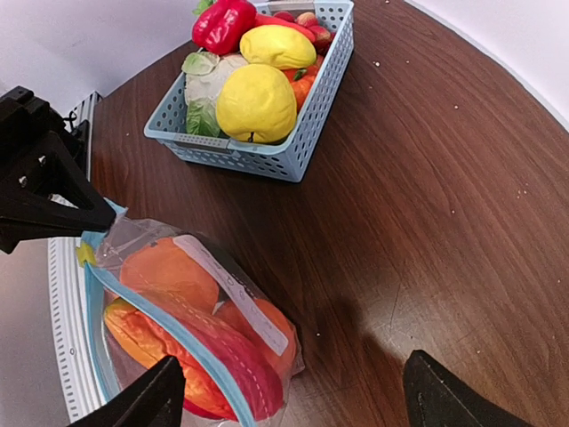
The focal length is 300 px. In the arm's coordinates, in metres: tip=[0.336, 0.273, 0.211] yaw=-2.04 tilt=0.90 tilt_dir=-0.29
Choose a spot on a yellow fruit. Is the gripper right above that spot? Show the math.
Yellow fruit: pixel (255, 107)
Going straight down, the gripper lands at: (340, 357)
Gap right in the image ≈ -0.043 m
Gap up in the image ≈ 0.195 m
Image right, in the arm's axes = (cos(yaw), sin(yaw)) = (cos(-2.04), sin(-2.04)) = (-0.452, -0.892)
Image up, in the arm's axes = (-sin(yaw), cos(yaw)) = (0.892, -0.452)
Move = gap right × image right + gap up × image up = -0.043 × (-0.452, -0.892) + 0.195 × (0.892, -0.452) = (0.193, -0.050) m
Target = tip + move = (0.336, 0.273) + (0.193, -0.050) = (0.529, 0.223) m
Length of the move = √(0.193² + (-0.050)²) = 0.199 m
Lined up (within 0.02 m)? 0.199 ≥ 0.02, so no
